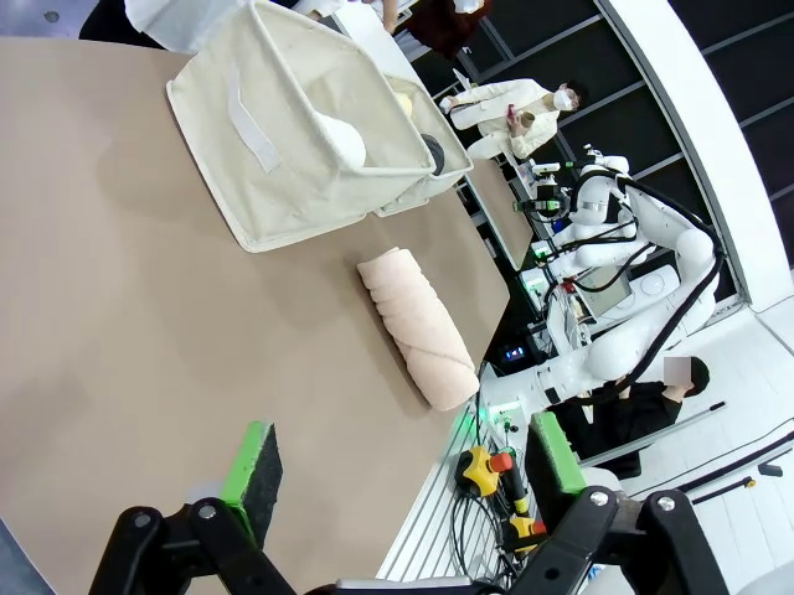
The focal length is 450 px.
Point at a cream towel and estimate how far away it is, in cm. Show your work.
Position in the image: (419, 325)
Endpoints: (383, 254), (460, 403)
Apparent size = sqrt((460 - 383)^2 + (403 - 254)^2) = 168 px
Actual size: about 20.8 cm
Depth = focal length * actual size / apparent size = 450 * 20.8 / 168 = 55.7 cm
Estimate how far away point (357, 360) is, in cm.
49.1
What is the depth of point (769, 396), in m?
2.559
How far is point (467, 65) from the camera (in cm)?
404.4
